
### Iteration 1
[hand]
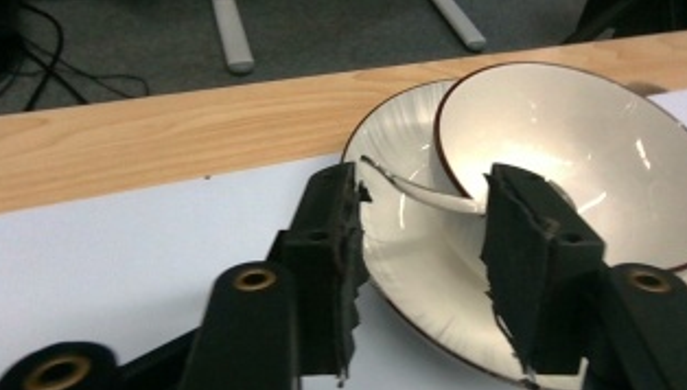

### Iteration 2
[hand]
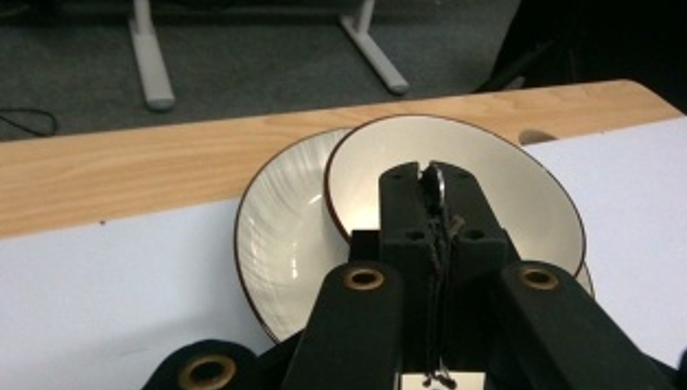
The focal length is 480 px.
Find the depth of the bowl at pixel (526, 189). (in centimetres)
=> 22.7 cm
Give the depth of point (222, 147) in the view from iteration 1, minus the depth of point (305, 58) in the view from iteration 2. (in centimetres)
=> -135.3 cm
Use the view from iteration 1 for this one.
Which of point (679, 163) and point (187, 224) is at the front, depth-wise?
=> point (679, 163)
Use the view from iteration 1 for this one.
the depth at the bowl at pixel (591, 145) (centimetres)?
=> 21.4 cm
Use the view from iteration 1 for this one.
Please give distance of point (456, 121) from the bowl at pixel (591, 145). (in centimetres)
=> 7.1 cm
